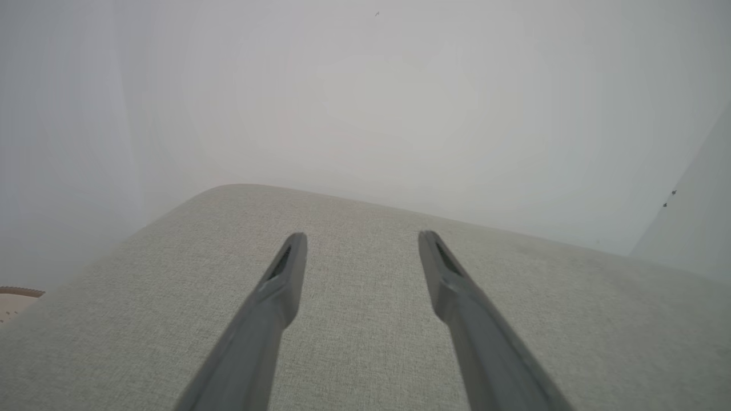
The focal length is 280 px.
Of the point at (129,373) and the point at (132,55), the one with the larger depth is the point at (132,55).
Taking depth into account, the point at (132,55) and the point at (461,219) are 871 mm apart.
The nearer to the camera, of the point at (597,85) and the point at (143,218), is the point at (597,85).
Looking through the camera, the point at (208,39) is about 585 mm away.
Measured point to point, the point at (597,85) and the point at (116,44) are 1062 mm apart.
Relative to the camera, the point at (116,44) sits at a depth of 613 mm.
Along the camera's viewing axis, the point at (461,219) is 715 mm out.
